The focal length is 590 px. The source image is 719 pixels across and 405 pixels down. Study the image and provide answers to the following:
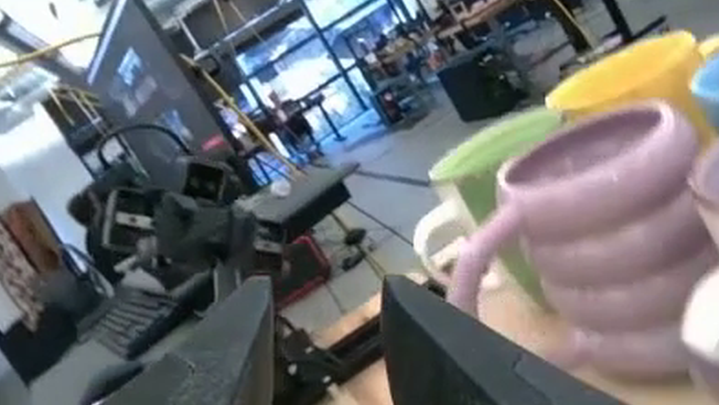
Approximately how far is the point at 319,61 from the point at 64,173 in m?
2.296

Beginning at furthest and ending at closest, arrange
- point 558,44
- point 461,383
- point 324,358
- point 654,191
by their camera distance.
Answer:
point 558,44 → point 324,358 → point 654,191 → point 461,383

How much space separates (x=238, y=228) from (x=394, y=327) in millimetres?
461

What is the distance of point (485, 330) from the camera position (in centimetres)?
8.4

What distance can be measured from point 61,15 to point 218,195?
4364mm

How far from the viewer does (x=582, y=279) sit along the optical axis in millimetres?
292

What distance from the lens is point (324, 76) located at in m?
5.121

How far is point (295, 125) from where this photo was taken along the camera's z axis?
5082 mm

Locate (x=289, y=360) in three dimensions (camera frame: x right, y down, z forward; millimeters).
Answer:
(-92, 204, 769)

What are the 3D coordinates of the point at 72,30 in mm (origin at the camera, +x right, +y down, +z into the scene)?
(-2173, -1305, 4225)

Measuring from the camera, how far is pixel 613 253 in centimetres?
28.0

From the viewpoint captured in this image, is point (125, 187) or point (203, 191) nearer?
point (125, 187)

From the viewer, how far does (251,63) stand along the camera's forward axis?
503.0 centimetres

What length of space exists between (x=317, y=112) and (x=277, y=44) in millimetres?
681

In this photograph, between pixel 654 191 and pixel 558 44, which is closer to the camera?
pixel 654 191

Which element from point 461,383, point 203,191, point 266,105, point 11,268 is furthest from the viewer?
point 266,105

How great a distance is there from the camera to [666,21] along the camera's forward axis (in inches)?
142.34

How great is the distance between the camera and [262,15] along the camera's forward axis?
503.0 centimetres

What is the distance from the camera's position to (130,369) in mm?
974

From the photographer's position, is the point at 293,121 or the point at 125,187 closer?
the point at 125,187

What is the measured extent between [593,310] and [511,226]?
5.5cm

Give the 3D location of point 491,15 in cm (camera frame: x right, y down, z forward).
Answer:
(93.5, -135.5, 445.7)

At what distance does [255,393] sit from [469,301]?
0.712ft
